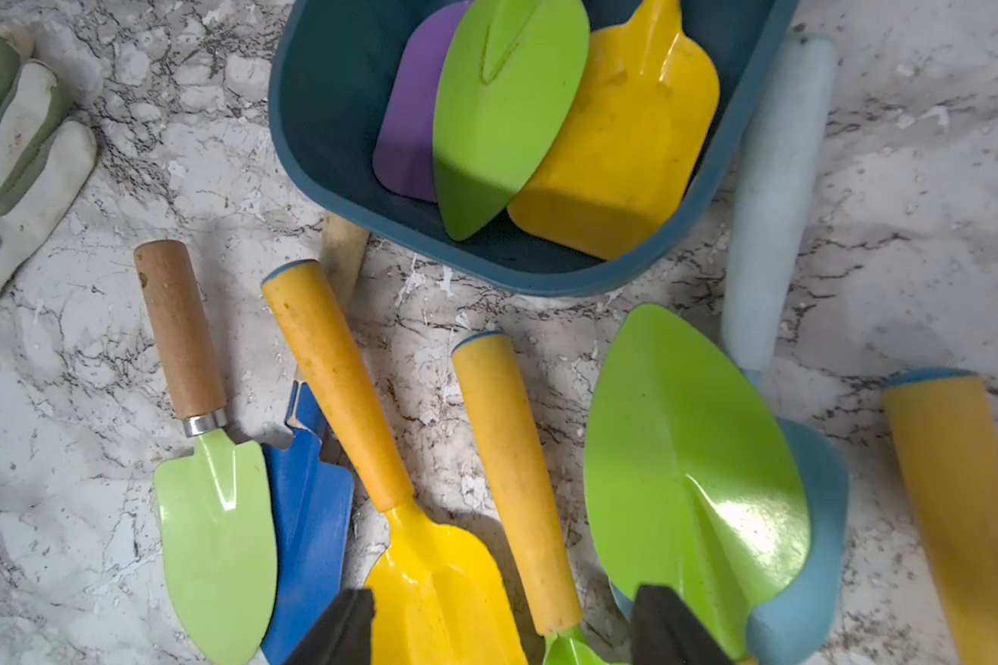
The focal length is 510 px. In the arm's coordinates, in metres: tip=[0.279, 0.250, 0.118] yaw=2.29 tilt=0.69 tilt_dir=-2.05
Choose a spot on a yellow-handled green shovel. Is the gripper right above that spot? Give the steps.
Yellow-handled green shovel: pixel (514, 481)
Going straight down, the gripper lands at: (574, 521)
Gap right in the image ≈ -0.017 m
Gap up in the image ≈ 0.017 m
Image right, in the arm's axes = (cos(yaw), sin(yaw)) = (cos(2.29), sin(2.29)) = (-0.659, 0.752)
Image up, in the arm's axes = (-sin(yaw), cos(yaw)) = (-0.752, -0.659)
Move = gap right × image right + gap up × image up = -0.017 × (-0.659, 0.752) + 0.017 × (-0.752, -0.659) = (-0.002, -0.024) m
New position = tip + move = (0.279, 0.250) + (-0.002, -0.024) = (0.277, 0.226) m
Length of the move = √((-0.002)² + (-0.024)²) = 0.024 m
Lined up (within 0.02 m)? 0.024 ≥ 0.02, so no
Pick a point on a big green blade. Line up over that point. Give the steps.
Big green blade: pixel (696, 462)
Going straight down, the gripper lands at: (574, 521)
Gap right in the image ≈ 0.045 m
Gap up in the image ≈ 0.024 m
Image right, in the arm's axes = (cos(yaw), sin(yaw)) = (cos(2.29), sin(2.29)) = (-0.659, 0.752)
Image up, in the arm's axes = (-sin(yaw), cos(yaw)) = (-0.752, -0.659)
Move = gap right × image right + gap up × image up = 0.045 × (-0.659, 0.752) + 0.024 × (-0.752, -0.659) = (-0.048, 0.018) m
New position = tip + move = (0.279, 0.250) + (-0.048, 0.018) = (0.231, 0.268) m
Length of the move = √((-0.048)² + 0.018²) = 0.051 m
Lined up before the move (within 0.02 m)? 0.051 ≥ 0.02, so no
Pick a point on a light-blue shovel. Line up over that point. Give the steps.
Light-blue shovel: pixel (776, 195)
Going straight down, the gripper lands at: (574, 521)
Gap right in the image ≈ 0.072 m
Gap up in the image ≈ 0.103 m
Image right, in the arm's axes = (cos(yaw), sin(yaw)) = (cos(2.29), sin(2.29)) = (-0.659, 0.752)
Image up, in the arm's axes = (-sin(yaw), cos(yaw)) = (-0.752, -0.659)
Move = gap right × image right + gap up × image up = 0.072 × (-0.659, 0.752) + 0.103 × (-0.752, -0.659) = (-0.125, -0.014) m
New position = tip + move = (0.279, 0.250) + (-0.125, -0.014) = (0.154, 0.236) m
Length of the move = √((-0.125)² + (-0.014)²) = 0.126 m
Lined up before the move (within 0.02 m)? 0.126 ≥ 0.02, so no
